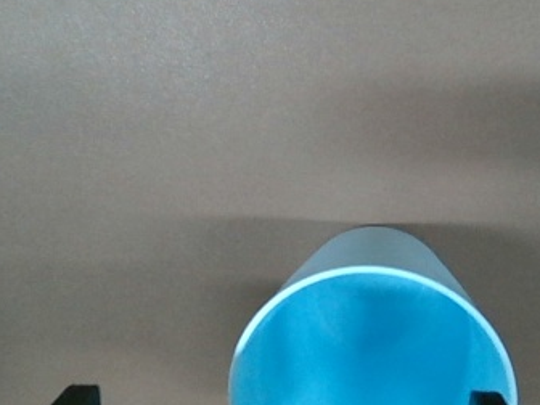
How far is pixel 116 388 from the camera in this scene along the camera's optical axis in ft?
0.902

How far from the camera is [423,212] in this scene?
0.235 metres

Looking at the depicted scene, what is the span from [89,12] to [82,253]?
0.315 ft

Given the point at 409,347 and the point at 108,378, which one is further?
the point at 108,378

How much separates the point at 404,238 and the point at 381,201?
0.064 feet

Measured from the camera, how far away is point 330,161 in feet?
0.777

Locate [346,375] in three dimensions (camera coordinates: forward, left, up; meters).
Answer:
(0.238, -0.029, -0.066)

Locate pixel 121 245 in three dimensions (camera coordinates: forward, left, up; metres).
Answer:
(0.260, 0.060, -0.017)

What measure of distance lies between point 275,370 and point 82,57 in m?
0.139

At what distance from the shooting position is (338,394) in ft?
0.744

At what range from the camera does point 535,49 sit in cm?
21.4

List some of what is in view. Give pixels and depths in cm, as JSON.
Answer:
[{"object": "cup", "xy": [368, 392], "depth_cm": 23.0}]

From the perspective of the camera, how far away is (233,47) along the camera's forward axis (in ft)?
0.768

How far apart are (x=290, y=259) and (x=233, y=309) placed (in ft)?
0.105

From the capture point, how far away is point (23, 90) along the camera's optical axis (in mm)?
253

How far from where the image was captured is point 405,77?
0.225 metres

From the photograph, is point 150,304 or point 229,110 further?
point 150,304

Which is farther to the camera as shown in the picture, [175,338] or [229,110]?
[175,338]
